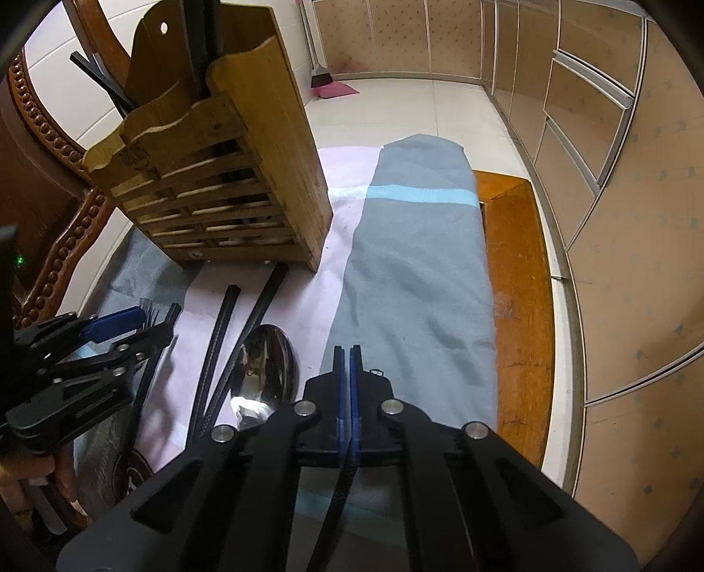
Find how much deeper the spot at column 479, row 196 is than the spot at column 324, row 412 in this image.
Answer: 11.0 cm
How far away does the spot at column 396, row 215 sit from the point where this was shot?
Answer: 17.8 cm
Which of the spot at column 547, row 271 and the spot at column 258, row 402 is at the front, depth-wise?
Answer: the spot at column 258, row 402
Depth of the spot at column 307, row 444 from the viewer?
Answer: 6.7 cm
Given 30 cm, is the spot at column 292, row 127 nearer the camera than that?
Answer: yes
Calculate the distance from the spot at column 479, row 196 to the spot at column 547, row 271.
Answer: 8.1 cm
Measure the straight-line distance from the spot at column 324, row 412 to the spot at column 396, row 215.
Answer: 13.8 cm
